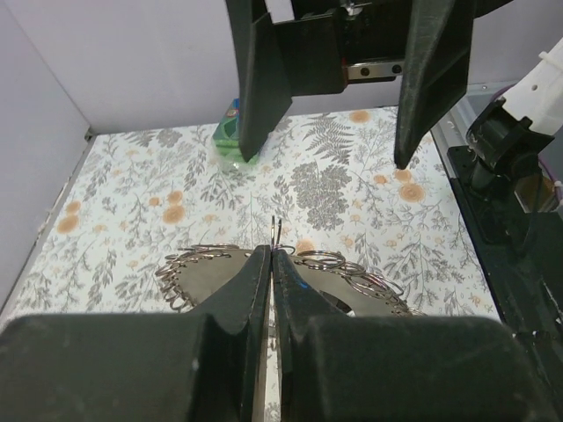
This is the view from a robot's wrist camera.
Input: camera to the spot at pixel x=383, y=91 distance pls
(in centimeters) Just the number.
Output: 72.4
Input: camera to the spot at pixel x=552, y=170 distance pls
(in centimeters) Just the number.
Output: 55.3
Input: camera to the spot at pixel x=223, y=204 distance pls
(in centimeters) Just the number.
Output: 60.4
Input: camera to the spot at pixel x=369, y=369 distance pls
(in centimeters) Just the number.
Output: 3.0
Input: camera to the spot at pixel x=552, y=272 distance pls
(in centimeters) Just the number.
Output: 45.2
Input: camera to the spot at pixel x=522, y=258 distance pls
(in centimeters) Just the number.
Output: 47.1
